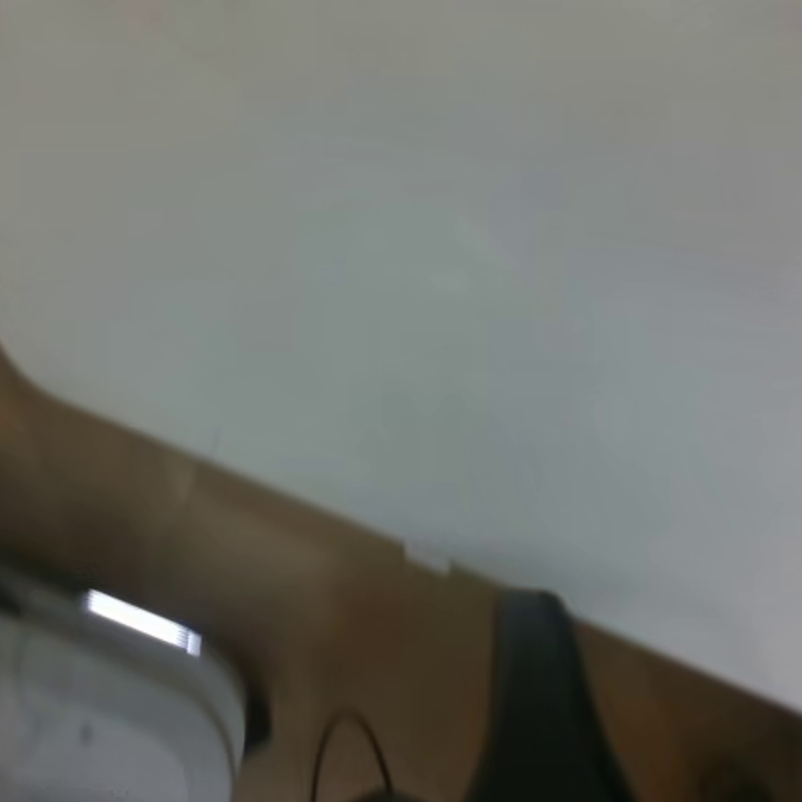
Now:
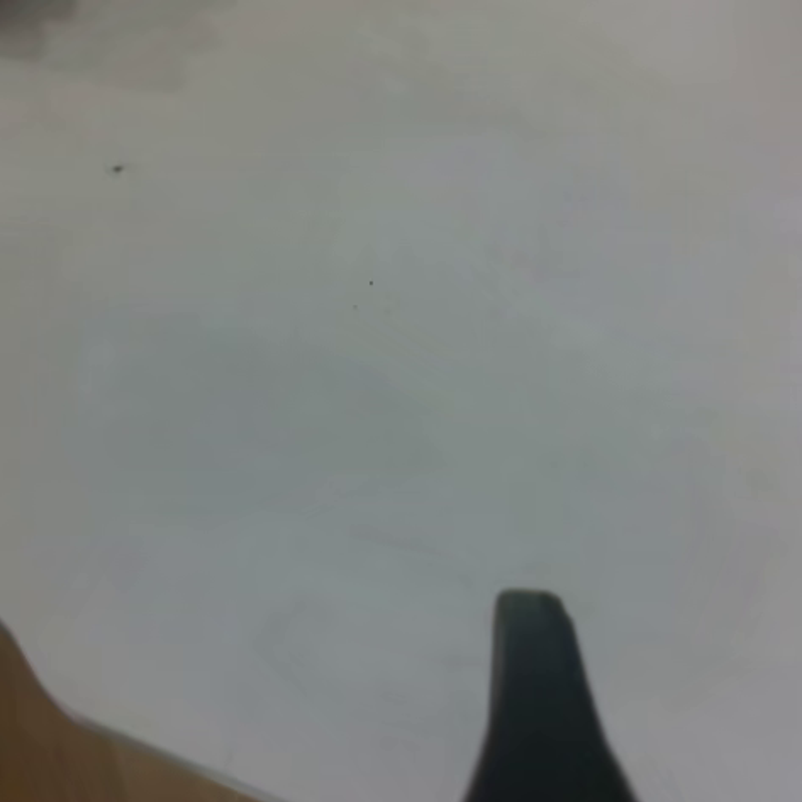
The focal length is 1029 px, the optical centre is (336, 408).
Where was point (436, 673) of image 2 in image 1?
[431, 356]
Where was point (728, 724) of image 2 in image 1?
[730, 409]
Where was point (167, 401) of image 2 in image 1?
[125, 26]
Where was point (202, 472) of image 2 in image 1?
[172, 121]
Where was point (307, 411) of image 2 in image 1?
[294, 42]
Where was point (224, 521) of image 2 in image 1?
[200, 182]
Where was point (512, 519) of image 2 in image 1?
[527, 183]
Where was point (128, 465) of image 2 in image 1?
[84, 110]
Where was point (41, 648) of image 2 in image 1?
[8, 324]
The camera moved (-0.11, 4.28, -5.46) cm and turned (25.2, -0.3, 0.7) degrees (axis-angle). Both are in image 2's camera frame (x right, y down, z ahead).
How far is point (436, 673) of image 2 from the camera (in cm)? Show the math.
Same point in image 1: (431, 356)
Lens distortion: small
Corrected for the turn = (431, 356) rotated by (-25.2, 0.3, -0.7) degrees = (447, 829)
Parallax in y = 829 - 673 = 156 px
Pixels from centre = 829 - 408 = 421 px
Depth = (focal length * move down - pixels from centre * move ahead) / parallax = (1029 * 4.28 - 421 * (-5.46)) / 156 = (4404.12 - (-2298.66)) / 156 = 6702.78 / 156 = 43.0 cm
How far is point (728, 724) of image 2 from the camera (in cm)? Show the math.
Same point in image 1: (730, 409)
Lens distortion: small
Corrected for the turn = (730, 409) rotated by (-25.2, 0.3, -0.7) degrees = (781, 888)
Parallax in y = 888 - 724 = 164 px
Pixels from centre = 888 - 408 = 480 px
Depth = (focal length * move down - pixels from centre * move ahead) / parallax = (1029 * 4.28 - 480 * (-5.46)) / 164 = (4404.12 - (-2620.8)) / 164 = 7024.92 / 164 = 42.8 cm
